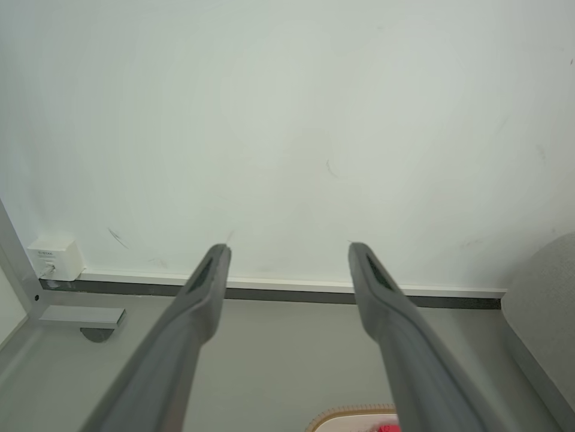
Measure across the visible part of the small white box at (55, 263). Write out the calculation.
Real span ≈ 10.0 cm
Endpoints: (55, 237), (55, 279)
Span in the image = 279 - 237 = 42 px
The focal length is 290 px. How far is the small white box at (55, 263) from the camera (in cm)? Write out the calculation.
Distance = focal length * real span / span in the image = 290 * 10.0 / 42 = 69.0 cm
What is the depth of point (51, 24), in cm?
46.3
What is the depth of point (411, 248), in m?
0.691
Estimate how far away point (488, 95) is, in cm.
51.7
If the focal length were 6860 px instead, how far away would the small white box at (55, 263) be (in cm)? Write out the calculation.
Distance = focal length * real span / span in the image = 6860 * 10.0 / 42 = 1633.3 cm
